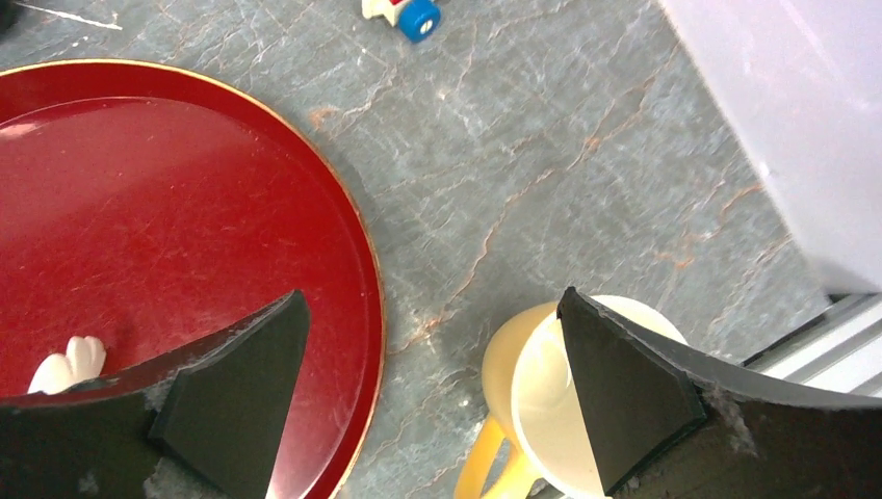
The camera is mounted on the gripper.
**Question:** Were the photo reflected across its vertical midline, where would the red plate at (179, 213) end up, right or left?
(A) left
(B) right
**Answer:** B

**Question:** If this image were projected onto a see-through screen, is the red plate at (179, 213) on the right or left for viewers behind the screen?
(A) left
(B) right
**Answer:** B

